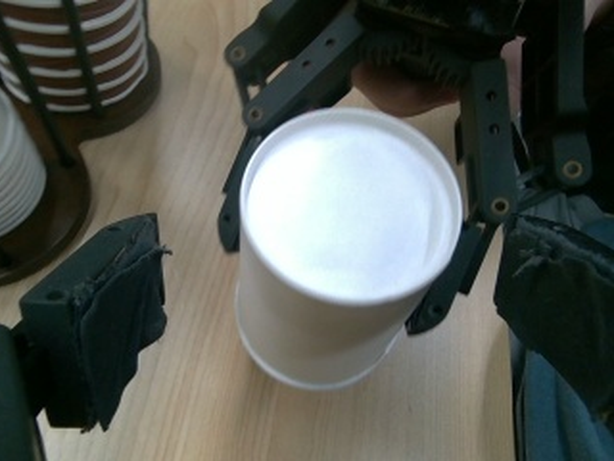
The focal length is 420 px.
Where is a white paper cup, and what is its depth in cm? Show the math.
Location: (352, 206)
Edge pixels: (240, 245), (451, 253)
Size in the image = √((451 - 240)² + (253 - 245)²) = 211 px
Physical size ≈ 4.8 cm
Distance = focal length × physical size / size in the image = 420 × 4.8 / 211 = 9.6 cm
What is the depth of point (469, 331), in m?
0.255
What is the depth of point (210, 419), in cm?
20.7
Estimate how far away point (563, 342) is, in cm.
7.4
